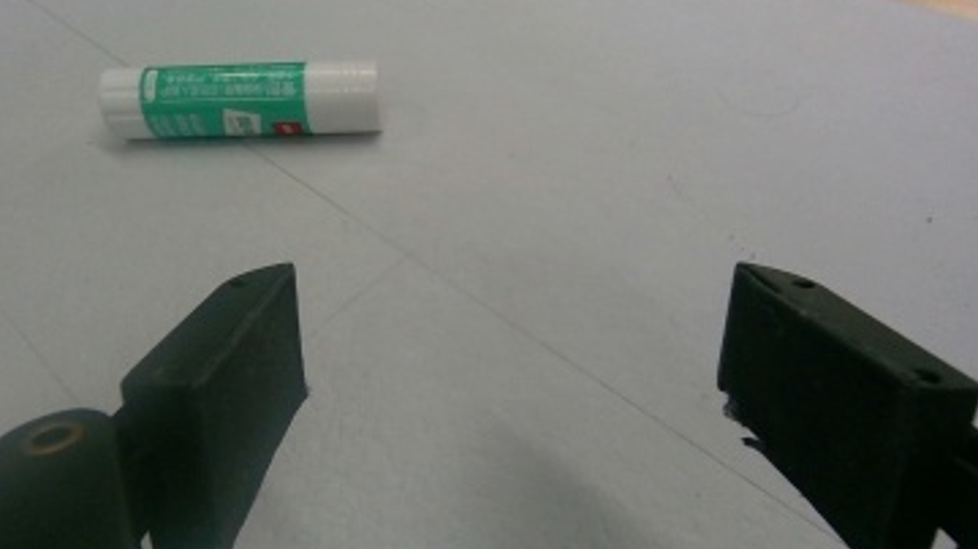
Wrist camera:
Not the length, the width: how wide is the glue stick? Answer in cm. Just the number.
2.3
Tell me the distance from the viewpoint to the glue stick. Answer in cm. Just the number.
20.5
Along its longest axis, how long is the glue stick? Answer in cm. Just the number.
9.4
